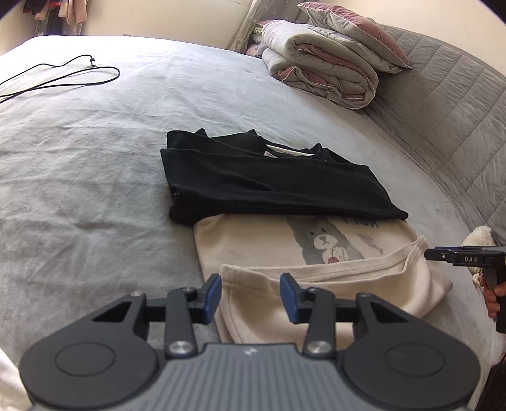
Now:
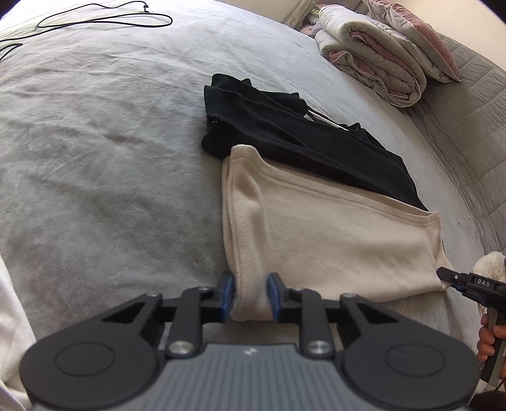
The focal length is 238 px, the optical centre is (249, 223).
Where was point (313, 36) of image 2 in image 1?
[260, 56]
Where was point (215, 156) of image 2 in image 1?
[185, 224]
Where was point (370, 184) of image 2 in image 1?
[341, 208]
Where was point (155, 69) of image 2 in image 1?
[110, 136]
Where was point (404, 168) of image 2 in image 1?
[372, 176]
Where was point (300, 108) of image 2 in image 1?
[259, 146]
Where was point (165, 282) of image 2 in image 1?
hidden
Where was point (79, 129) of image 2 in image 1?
[49, 222]
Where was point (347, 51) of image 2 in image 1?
[295, 66]
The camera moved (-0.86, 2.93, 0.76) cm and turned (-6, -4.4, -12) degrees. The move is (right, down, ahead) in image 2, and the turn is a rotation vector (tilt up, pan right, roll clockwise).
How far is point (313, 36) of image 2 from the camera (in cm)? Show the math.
Match in image 1: (260, 56)
Lens distortion: too large to triangulate
Estimated depth ≈ 117.7 cm
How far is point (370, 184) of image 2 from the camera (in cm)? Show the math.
Match in image 1: (341, 208)
Lens distortion: too large to triangulate
Estimated depth ≈ 27.3 cm
